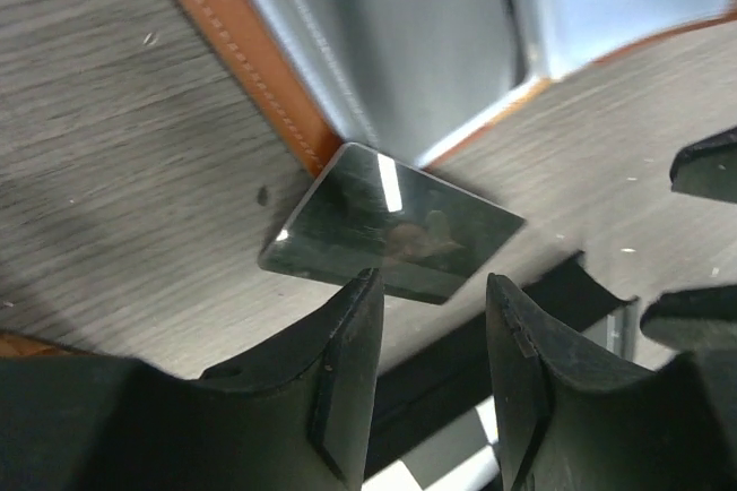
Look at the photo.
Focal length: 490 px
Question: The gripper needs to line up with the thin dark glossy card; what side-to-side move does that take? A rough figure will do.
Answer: left by 16 millimetres

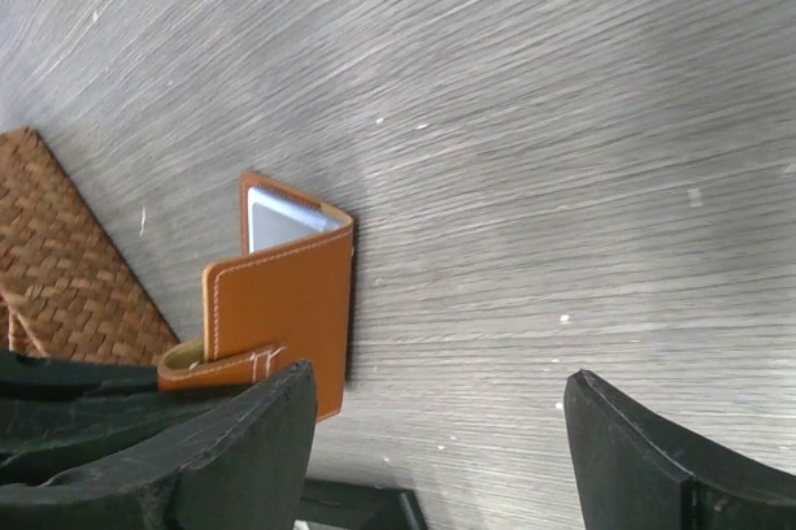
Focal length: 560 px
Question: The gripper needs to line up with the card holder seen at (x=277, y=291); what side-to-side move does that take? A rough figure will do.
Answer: left by 69 millimetres

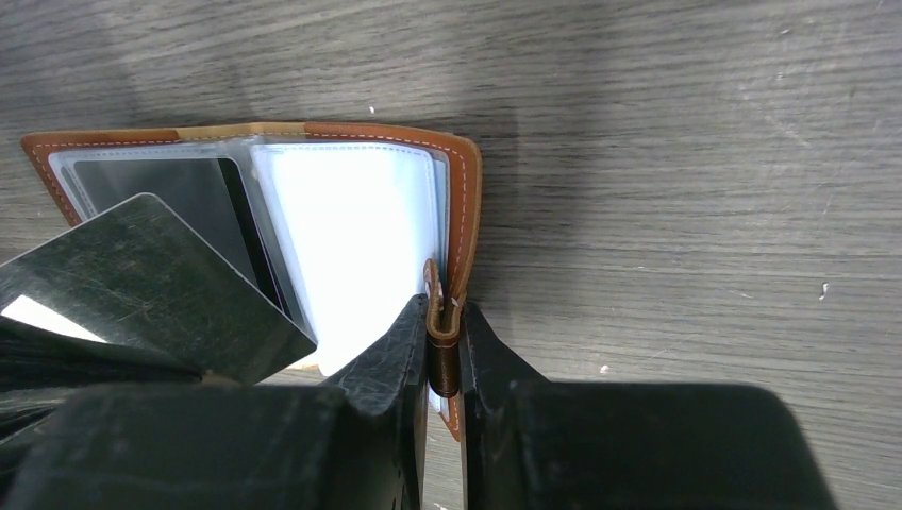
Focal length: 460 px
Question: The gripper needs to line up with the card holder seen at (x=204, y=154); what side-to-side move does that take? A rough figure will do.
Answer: left by 72 millimetres

